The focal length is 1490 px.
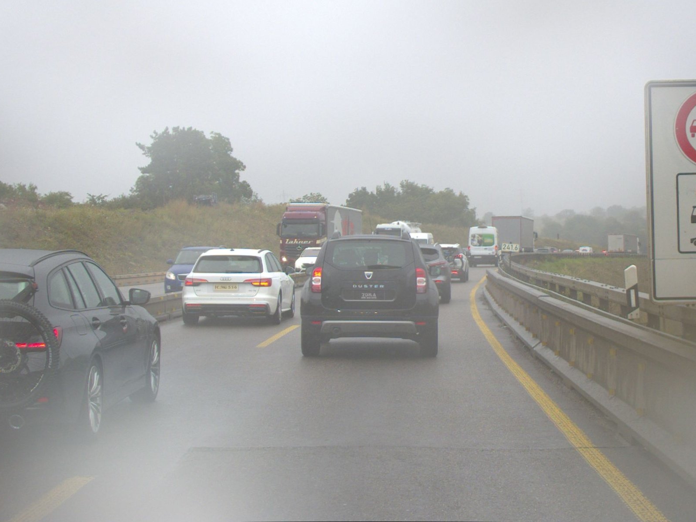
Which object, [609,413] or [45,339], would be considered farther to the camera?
[609,413]

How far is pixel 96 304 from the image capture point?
9569mm

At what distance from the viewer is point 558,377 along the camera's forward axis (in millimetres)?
13584

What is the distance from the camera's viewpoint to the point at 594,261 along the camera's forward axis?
534 inches

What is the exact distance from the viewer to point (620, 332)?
13552mm

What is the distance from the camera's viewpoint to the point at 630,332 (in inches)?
533

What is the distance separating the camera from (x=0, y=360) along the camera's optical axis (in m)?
9.28

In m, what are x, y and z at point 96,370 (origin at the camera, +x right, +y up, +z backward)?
(-1.57, -0.68, -9.33)

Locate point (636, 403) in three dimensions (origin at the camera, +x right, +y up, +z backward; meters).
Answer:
(2.60, -1.28, -13.41)

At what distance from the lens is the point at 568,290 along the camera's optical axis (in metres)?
13.6

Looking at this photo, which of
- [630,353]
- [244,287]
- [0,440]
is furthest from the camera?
[244,287]

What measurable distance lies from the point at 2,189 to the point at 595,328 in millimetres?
6209

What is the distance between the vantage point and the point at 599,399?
44.3ft

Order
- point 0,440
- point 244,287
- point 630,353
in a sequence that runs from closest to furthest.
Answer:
point 0,440 → point 630,353 → point 244,287

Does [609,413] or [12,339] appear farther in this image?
[609,413]

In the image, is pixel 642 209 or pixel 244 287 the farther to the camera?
pixel 244 287

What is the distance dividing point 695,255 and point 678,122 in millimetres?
1197

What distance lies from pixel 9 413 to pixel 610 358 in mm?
6154

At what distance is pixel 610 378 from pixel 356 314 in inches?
225

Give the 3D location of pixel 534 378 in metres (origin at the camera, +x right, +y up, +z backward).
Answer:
(1.70, -1.06, -13.52)

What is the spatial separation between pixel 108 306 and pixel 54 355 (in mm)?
446

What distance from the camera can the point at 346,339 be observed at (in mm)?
19049

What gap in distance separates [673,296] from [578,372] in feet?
3.59
